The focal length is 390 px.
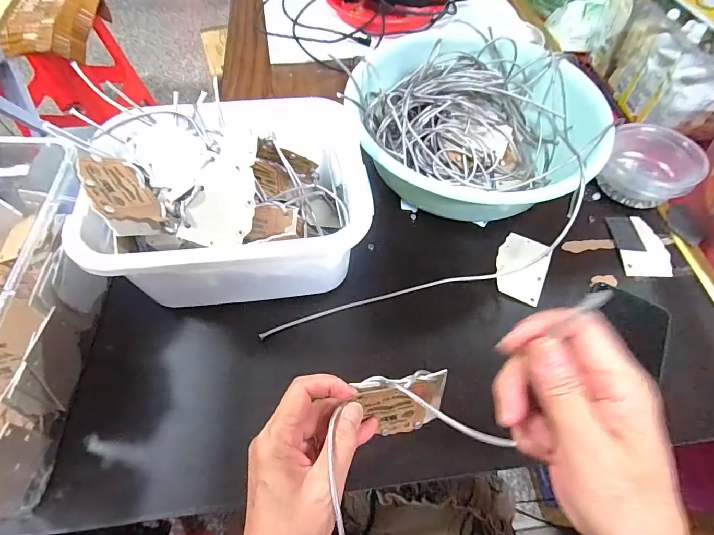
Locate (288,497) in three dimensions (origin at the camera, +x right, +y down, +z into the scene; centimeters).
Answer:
(-4.2, 14.2, 24.1)

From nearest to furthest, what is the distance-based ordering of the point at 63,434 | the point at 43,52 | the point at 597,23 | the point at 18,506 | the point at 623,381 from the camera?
the point at 623,381
the point at 18,506
the point at 63,434
the point at 597,23
the point at 43,52

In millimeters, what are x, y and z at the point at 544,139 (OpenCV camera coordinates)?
(250, -171, 521)

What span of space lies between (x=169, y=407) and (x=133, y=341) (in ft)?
0.266

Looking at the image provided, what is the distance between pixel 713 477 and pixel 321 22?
93.7 cm

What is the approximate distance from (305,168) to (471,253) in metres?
0.217

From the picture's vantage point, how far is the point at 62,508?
32.6 centimetres

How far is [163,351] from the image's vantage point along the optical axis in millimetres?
393

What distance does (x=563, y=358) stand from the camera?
199mm

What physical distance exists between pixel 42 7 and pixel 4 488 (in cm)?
160.4

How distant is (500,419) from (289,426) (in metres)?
0.135

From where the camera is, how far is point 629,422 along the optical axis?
0.606 feet

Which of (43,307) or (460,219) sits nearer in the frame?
(43,307)

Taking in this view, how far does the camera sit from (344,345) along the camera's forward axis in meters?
0.405

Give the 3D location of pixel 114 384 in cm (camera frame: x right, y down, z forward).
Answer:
(-23.5, 11.3, 37.7)

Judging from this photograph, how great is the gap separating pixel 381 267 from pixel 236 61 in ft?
1.725

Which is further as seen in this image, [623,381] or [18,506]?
[18,506]

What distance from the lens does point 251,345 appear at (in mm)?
397

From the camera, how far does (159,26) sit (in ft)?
6.633

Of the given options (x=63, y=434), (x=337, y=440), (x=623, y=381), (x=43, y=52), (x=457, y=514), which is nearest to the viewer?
(x=623, y=381)

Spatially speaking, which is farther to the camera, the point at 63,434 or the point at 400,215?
the point at 400,215

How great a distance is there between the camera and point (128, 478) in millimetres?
336

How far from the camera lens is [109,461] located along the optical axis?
343mm
